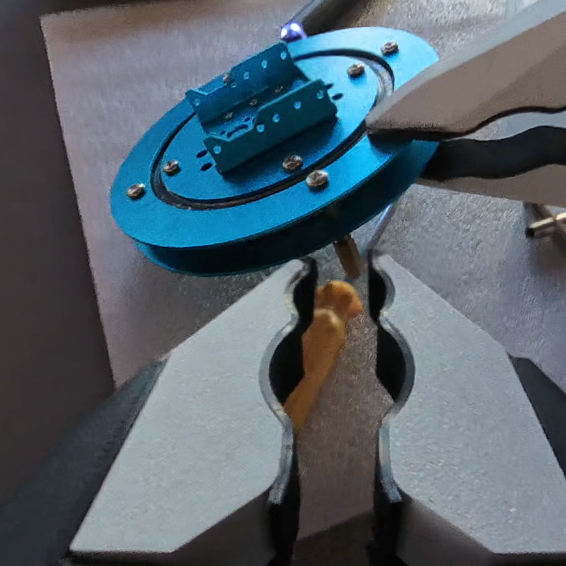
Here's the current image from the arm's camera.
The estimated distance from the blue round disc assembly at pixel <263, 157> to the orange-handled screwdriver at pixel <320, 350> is 6.4 cm.
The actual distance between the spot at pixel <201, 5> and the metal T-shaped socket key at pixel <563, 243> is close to 23.1 cm.
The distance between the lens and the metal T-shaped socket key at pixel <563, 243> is 20.2 cm.
